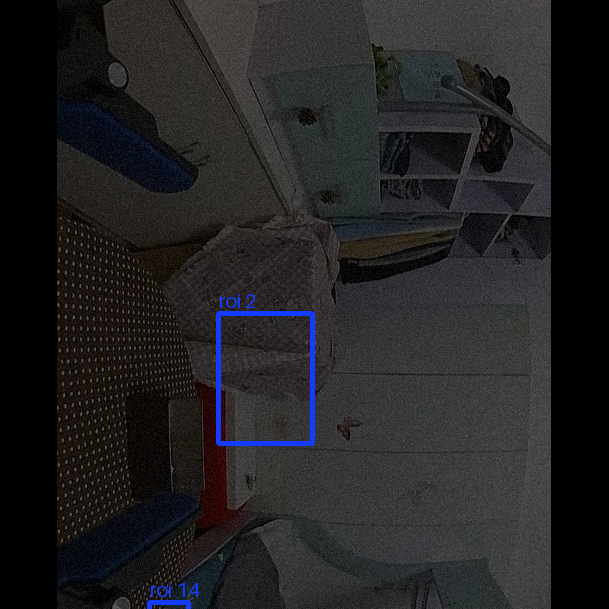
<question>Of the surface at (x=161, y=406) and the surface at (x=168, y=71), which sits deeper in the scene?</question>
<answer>The surface at (x=168, y=71)</answer>
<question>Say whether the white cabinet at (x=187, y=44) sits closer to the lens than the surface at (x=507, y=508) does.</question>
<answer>Yes</answer>
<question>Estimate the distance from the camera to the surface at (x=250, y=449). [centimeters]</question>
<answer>Approx. 175.5 centimeters</answer>
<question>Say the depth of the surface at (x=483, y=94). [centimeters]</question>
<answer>Approx. 86.1 centimeters</answer>
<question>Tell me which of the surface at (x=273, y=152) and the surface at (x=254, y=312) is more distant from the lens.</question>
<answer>The surface at (x=254, y=312)</answer>
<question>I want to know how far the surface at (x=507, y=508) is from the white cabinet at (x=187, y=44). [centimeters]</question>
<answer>Approx. 220.2 centimeters</answer>
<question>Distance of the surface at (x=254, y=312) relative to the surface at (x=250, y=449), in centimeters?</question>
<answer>Approx. 88.9 centimeters</answer>
